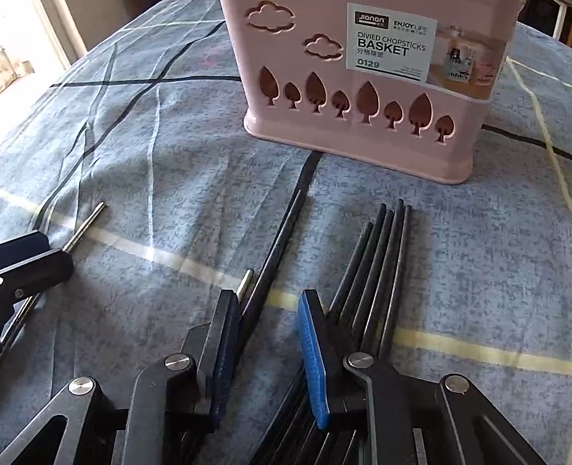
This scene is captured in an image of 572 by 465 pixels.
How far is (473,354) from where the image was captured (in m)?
0.11

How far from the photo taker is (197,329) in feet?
0.33

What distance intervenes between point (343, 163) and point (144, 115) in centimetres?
15.8

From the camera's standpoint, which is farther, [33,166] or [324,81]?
[33,166]

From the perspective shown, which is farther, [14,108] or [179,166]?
[14,108]

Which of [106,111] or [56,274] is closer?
[56,274]

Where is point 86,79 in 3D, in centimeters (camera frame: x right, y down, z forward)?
(-22.7, -17.6, 28.3)

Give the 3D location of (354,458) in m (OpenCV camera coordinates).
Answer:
(0.027, 0.084, 0.095)

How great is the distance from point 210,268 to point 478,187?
150 mm

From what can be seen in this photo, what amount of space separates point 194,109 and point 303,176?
0.11 metres

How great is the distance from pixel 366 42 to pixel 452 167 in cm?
8.2

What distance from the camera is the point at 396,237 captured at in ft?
0.47

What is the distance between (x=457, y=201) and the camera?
15.1cm

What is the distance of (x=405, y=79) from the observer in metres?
0.13

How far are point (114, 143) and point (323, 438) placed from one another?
224 millimetres

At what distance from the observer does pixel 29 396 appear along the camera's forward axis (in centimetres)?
10.8

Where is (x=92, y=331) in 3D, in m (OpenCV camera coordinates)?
(-0.093, 0.049, 0.129)

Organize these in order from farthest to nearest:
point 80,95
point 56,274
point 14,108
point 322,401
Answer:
point 14,108
point 80,95
point 56,274
point 322,401

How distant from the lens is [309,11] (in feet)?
0.38

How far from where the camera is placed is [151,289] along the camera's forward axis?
13.9 cm

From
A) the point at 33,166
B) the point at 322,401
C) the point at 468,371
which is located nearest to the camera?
the point at 322,401

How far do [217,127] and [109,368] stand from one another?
0.523 feet

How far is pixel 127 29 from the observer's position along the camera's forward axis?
37.2cm
